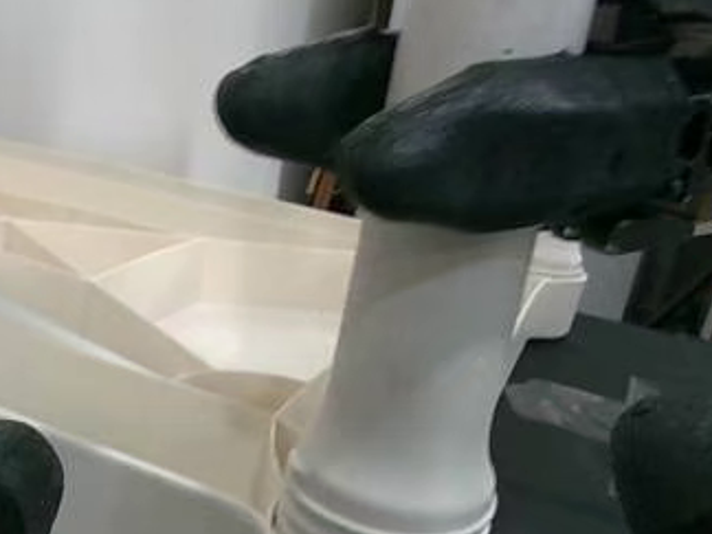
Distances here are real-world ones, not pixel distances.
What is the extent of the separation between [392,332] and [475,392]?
0.072 ft

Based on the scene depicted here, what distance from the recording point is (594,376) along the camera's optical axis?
0.47m

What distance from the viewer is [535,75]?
15.2cm

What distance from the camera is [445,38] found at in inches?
6.32

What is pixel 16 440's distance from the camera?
0.09 m

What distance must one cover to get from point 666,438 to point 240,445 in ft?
0.48

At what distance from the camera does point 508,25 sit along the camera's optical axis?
0.16 metres

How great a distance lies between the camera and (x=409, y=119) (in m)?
0.14

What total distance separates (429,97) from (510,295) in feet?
0.16

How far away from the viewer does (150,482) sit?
0.21 metres

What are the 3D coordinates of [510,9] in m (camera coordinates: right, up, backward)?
(0.025, 0.042, -0.157)

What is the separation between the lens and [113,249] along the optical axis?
0.39 m

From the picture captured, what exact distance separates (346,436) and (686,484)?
106mm

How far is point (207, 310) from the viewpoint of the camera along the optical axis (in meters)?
0.41

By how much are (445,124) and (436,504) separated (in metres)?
0.08

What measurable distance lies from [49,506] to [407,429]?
0.316ft

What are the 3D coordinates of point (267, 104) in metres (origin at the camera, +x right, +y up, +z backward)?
(-0.018, 0.032, -0.182)

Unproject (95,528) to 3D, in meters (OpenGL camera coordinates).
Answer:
(-0.066, -0.067, -0.219)
